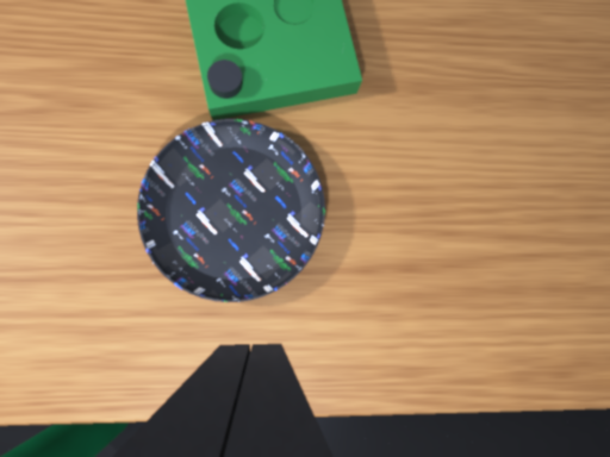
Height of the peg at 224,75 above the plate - 0.013 m
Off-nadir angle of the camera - 9 deg
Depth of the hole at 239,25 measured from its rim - 0.017 m
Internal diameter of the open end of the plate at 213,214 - 0.156 m
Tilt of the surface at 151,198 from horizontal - 45 deg
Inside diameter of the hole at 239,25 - 0.045 m
